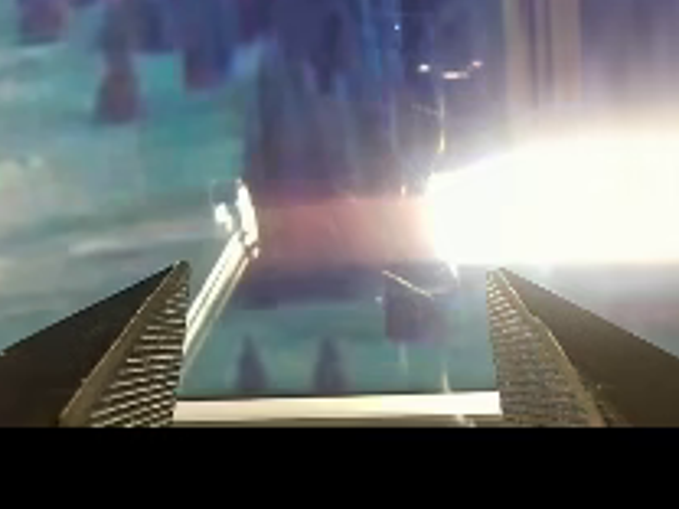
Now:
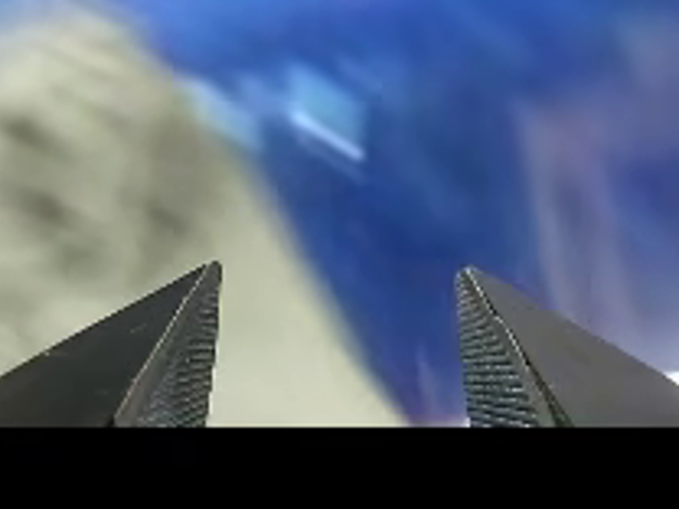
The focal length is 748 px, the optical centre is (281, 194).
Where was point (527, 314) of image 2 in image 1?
on the gripper
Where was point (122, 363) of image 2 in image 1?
on the gripper
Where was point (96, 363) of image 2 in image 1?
on the gripper
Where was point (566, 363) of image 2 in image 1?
on the gripper
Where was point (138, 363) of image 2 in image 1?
on the gripper
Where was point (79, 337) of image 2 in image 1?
on the gripper
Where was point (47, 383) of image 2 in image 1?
on the gripper
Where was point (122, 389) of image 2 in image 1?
on the gripper
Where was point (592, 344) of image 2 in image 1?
on the gripper
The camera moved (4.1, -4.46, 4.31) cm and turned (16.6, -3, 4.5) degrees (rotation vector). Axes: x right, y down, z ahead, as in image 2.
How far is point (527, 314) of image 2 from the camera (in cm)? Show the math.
Match in image 1: it moves with the camera, so can't triangulate
Depth ≈ 14.8 cm
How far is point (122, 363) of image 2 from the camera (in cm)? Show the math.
Match in image 1: it moves with the camera, so can't triangulate
Depth ≈ 12.9 cm
